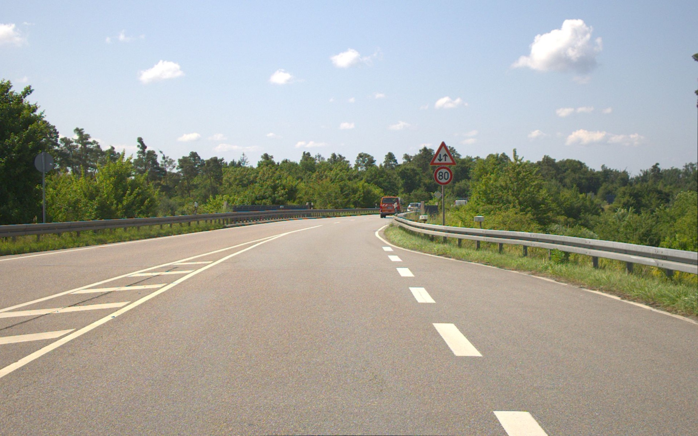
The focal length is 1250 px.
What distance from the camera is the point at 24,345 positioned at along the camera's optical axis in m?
12.5

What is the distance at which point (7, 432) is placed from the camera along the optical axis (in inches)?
312

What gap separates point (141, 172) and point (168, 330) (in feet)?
187

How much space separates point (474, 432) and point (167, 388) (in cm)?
281

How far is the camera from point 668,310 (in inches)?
680

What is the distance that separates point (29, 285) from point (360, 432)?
44.3ft

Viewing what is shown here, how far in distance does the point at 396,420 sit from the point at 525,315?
7966 millimetres

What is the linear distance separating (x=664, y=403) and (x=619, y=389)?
591mm

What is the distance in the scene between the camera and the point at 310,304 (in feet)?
57.2

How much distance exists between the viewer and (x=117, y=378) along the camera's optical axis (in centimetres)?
1033

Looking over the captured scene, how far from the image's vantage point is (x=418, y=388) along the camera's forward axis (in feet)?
32.4

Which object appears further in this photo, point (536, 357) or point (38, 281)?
point (38, 281)

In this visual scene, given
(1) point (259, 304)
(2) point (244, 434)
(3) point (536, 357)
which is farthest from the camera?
(1) point (259, 304)

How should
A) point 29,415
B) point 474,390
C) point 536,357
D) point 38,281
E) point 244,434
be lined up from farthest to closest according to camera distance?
1. point 38,281
2. point 536,357
3. point 474,390
4. point 29,415
5. point 244,434

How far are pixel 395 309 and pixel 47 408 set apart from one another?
27.4ft

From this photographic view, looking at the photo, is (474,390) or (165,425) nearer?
(165,425)

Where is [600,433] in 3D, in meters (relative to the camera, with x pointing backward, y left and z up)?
(-8.14, -1.66, -1.43)

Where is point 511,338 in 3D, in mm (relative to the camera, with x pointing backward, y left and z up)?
(-13476, -1785, -1343)

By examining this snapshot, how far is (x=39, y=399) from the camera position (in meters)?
9.29

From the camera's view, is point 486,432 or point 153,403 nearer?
point 486,432

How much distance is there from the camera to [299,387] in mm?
9969

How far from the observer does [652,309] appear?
17.4 metres

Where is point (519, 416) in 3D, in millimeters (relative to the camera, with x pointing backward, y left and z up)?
(-8677, -1203, -1404)
